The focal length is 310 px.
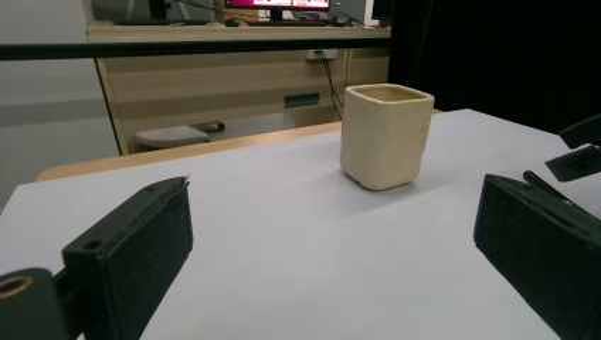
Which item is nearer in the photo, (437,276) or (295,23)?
(437,276)

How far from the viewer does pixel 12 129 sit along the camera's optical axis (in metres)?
1.103

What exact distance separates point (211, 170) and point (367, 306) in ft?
0.869

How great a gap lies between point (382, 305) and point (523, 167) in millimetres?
342

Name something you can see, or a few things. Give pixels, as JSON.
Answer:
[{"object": "lit monitor", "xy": [277, 4]}]

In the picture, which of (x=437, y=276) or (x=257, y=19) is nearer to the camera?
(x=437, y=276)

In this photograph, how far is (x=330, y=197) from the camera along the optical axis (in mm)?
350

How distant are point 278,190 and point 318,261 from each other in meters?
0.121

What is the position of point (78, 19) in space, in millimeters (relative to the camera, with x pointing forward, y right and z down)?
(1070, -780, -529)

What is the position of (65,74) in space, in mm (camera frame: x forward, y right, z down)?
(1107, -854, -347)

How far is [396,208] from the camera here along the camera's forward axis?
0.331 metres

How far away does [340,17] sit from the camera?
1.789m

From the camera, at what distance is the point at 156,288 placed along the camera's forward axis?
74mm

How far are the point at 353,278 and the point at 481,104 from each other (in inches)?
52.09

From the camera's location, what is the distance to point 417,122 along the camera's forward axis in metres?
0.332

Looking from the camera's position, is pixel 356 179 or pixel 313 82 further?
pixel 313 82

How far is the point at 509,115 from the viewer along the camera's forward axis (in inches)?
46.88

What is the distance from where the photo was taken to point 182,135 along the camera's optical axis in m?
1.864
